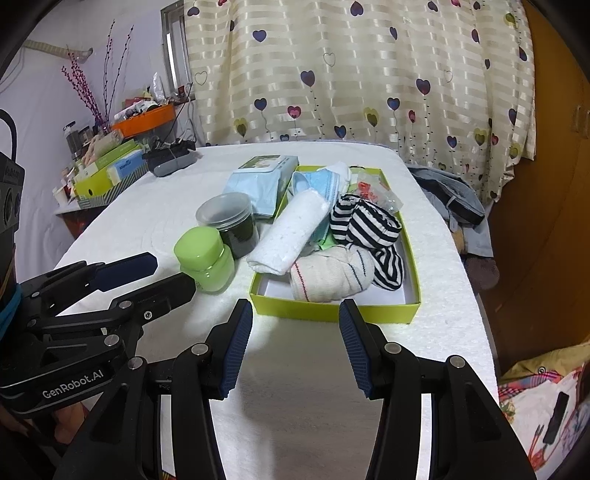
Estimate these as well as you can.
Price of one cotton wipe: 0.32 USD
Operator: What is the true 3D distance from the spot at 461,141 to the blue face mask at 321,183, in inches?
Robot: 31.6 in.
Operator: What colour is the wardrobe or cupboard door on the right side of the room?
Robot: Brown
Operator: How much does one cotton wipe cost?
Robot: One cotton wipe costs 0.32 USD.
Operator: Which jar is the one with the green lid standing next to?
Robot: It is standing next to the clear jar with the dark grey lid.
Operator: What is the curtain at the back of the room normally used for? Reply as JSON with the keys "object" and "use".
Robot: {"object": "curtain", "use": "covering a window to block light and give privacy"}
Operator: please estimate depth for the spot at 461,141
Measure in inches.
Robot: 24.7 in.
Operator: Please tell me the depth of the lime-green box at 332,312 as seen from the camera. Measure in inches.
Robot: 7.4 in.
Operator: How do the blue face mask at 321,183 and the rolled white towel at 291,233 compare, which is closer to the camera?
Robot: The rolled white towel.
